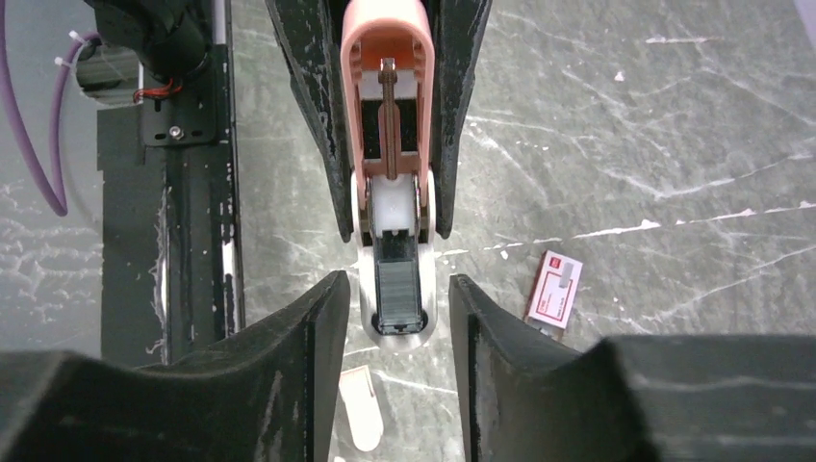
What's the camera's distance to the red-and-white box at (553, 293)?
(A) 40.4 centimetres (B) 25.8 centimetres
(A)
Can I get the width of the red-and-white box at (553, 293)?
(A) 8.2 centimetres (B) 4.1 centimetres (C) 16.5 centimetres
(B)
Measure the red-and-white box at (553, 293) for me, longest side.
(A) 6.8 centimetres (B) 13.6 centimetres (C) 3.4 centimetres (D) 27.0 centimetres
(A)
